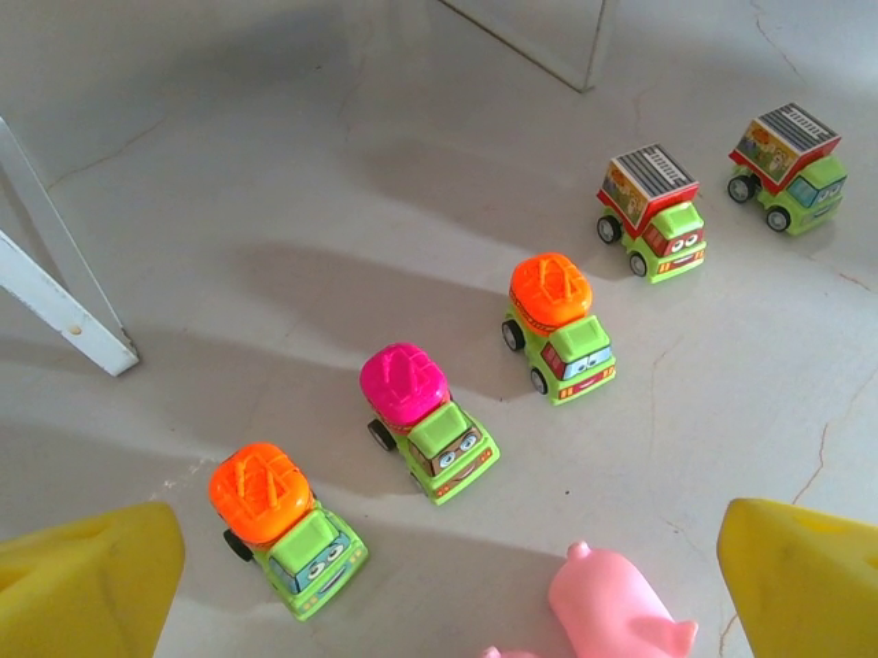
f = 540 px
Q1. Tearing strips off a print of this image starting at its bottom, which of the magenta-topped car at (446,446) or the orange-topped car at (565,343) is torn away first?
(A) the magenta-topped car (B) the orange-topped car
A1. A

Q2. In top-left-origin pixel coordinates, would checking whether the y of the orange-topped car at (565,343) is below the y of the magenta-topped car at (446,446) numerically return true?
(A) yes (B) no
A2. A

